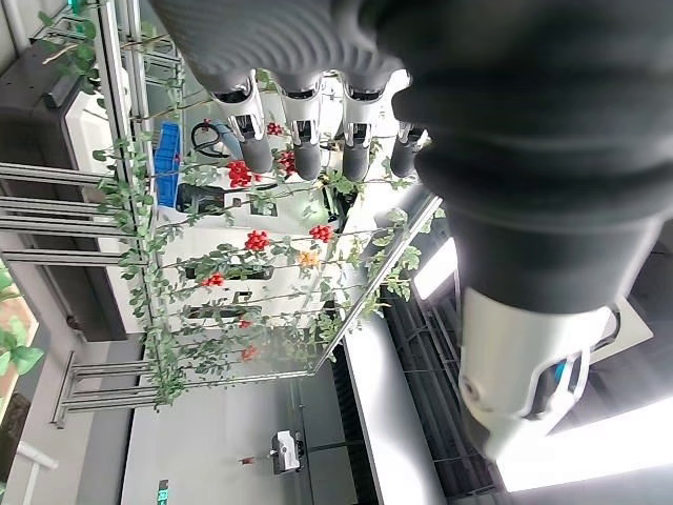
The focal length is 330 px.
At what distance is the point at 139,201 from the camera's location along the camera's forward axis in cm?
100.3

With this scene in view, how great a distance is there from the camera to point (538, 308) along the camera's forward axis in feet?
0.235

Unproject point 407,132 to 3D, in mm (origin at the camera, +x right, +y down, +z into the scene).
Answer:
(29, -64, 151)

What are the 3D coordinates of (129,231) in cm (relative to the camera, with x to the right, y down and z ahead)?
(-69.8, -12.9, 108.1)

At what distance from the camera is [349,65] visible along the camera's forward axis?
0.249ft

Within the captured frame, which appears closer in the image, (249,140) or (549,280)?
(549,280)

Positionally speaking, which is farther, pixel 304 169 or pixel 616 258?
pixel 304 169

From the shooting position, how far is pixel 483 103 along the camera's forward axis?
0.181 ft

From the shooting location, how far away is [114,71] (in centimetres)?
72.5

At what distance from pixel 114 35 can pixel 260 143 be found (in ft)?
2.642

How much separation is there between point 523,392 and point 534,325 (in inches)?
0.90

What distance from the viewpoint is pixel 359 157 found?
182 mm

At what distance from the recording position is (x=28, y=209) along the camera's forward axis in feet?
3.781

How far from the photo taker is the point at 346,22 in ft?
0.213

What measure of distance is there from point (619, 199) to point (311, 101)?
0.123 metres

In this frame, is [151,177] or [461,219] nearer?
[461,219]

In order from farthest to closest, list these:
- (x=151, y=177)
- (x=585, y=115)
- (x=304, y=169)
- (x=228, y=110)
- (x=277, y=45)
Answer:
(x=151, y=177), (x=304, y=169), (x=228, y=110), (x=277, y=45), (x=585, y=115)

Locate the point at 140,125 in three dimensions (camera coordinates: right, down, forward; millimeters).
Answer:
(-576, -414, 938)

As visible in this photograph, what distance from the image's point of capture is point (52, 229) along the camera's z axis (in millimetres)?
1080

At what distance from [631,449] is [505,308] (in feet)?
5.199

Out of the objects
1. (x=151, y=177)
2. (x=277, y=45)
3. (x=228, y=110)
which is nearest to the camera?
(x=277, y=45)

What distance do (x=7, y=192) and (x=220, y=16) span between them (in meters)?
1.789

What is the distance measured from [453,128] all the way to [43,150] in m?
1.704
